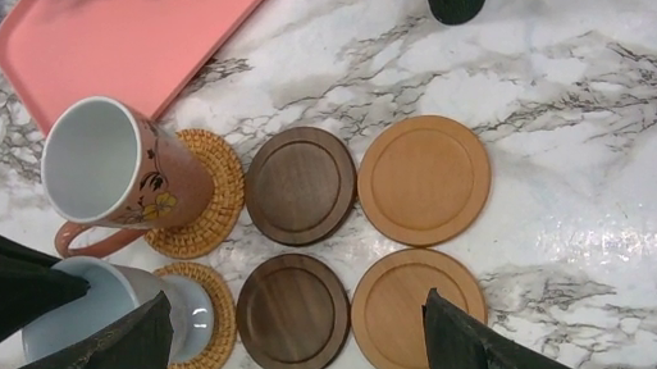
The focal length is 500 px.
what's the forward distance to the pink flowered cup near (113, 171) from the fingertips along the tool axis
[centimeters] about 19.7 centimeters
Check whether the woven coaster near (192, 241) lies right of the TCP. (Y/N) N
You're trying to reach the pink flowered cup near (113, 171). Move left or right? left
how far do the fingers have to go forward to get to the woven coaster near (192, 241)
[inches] about 7.2 inches
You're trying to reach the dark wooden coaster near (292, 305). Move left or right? left
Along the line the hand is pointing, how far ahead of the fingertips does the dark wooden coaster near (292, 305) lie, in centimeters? about 12.3 centimeters
